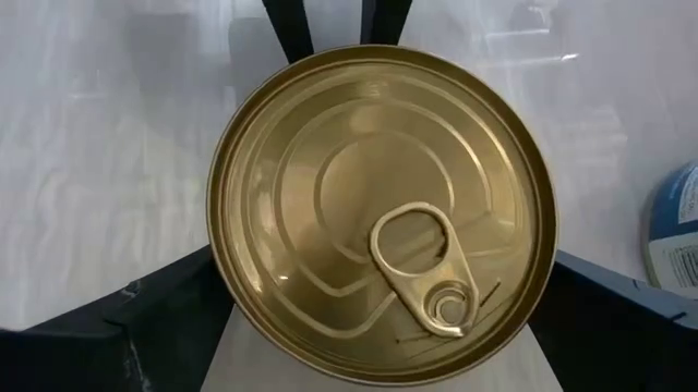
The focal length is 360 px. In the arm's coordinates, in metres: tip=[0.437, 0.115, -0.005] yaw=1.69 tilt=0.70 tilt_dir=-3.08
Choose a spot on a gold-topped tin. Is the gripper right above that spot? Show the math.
Gold-topped tin: at (384, 219)
Going straight down, the gripper lands at: (381, 256)
Error right in the picture ≈ -0.004 m
Error up in the picture ≈ 0.002 m
Picture right, in the arm's axes = (cos(yaw), sin(yaw)) = (cos(1.69), sin(1.69)) = (-0.119, 0.993)
Picture up, in the arm's axes = (-sin(yaw), cos(yaw)) = (-0.993, -0.119)
Move = error right × picture right + error up × picture up = -0.004 × (-0.119, 0.993) + 0.002 × (-0.993, -0.119) = (-0.002, -0.004) m
Goal = tip + move = (0.437, 0.115) + (-0.002, -0.004) = (0.435, 0.111) m
Length of the move = √((-0.002)² + (-0.004)²) = 0.004 m
Lined up (within 0.02 m)? 0.004 < 0.02, so yes
